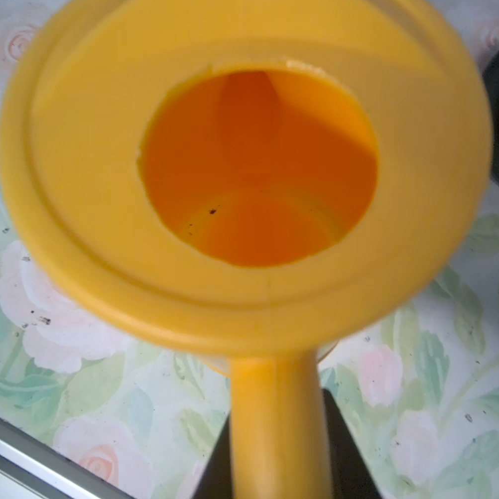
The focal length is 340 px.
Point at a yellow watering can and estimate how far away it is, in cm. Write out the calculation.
Location: (305, 57)
Edge pixels: (11, 81), (418, 290)
Size in the image = √((418 - 11)² + (290 - 81)²) = 458 px
Actual size ≈ 8.0 cm
Depth = focal length · actual size / size in the image = 340 · 8.0 / 458 = 5.9 cm
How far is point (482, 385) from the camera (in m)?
0.236
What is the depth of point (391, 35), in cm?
6.7
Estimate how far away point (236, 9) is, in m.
0.067
